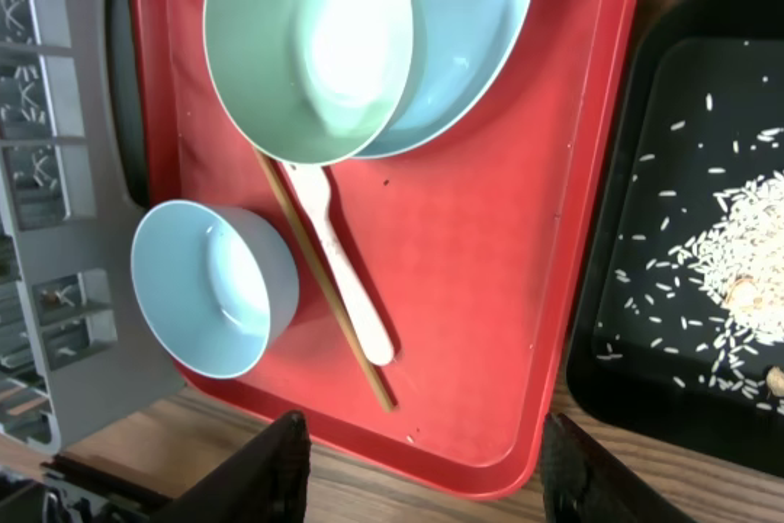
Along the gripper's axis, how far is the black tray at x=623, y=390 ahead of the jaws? about 12.2 cm
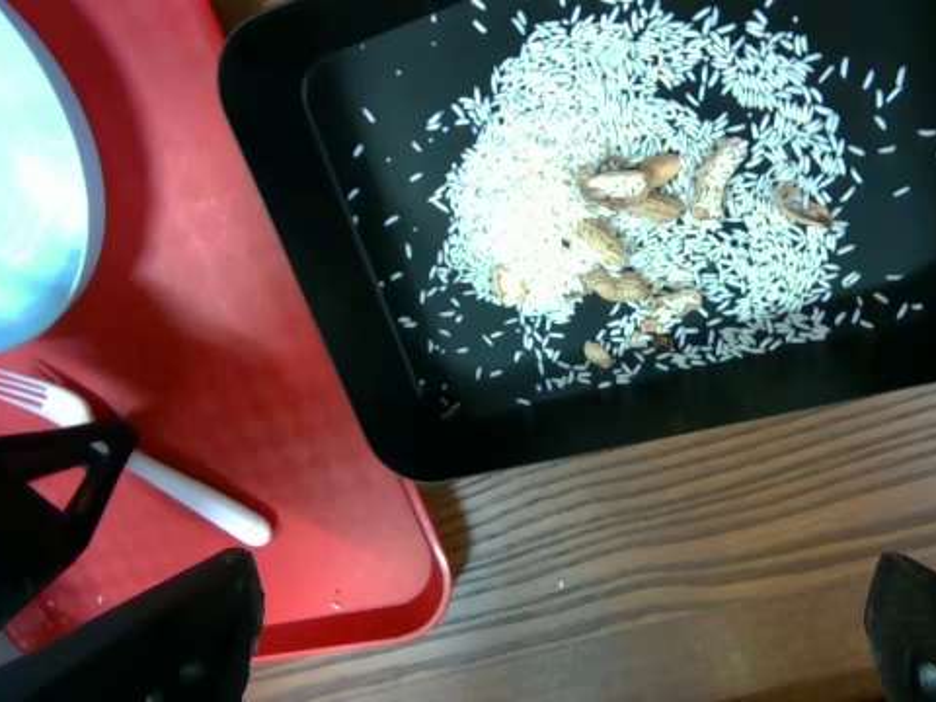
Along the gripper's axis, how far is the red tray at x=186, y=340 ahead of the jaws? about 20.6 cm
